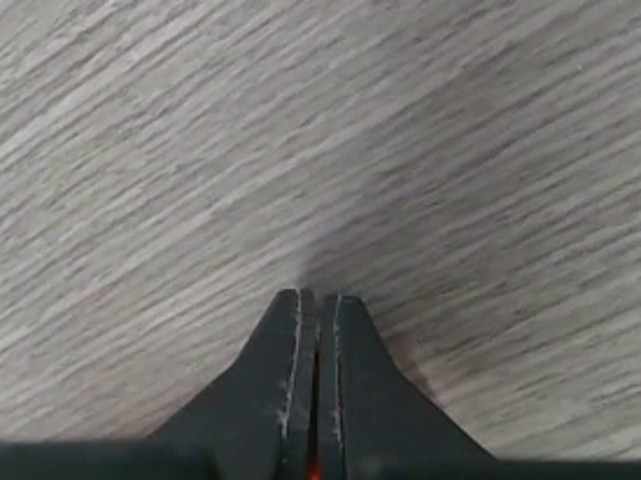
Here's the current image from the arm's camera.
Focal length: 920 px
the spot at (71, 259) farther than the spot at (511, 17) by	4.0 centimetres.
distant one of the spot at (602, 115), the spot at (294, 187)	The spot at (294, 187).
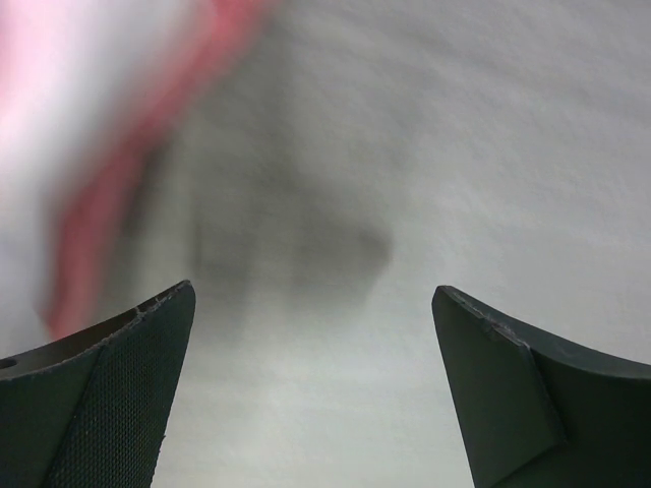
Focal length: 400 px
distant one of the spot at (341, 433), the spot at (28, 297)	The spot at (341, 433).
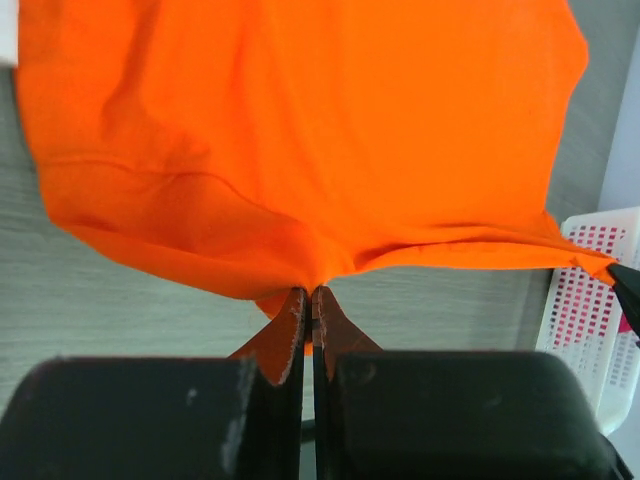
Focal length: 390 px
distant one of the spot at (270, 73), the spot at (96, 255)	The spot at (270, 73).
